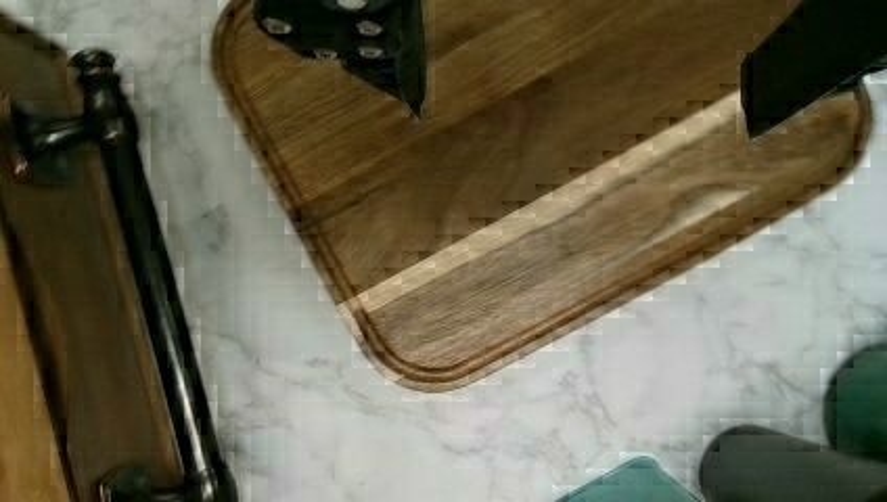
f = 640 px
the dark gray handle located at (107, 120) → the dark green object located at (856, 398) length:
499 millimeters
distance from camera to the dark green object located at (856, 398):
425 millimeters
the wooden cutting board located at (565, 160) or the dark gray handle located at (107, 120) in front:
the dark gray handle
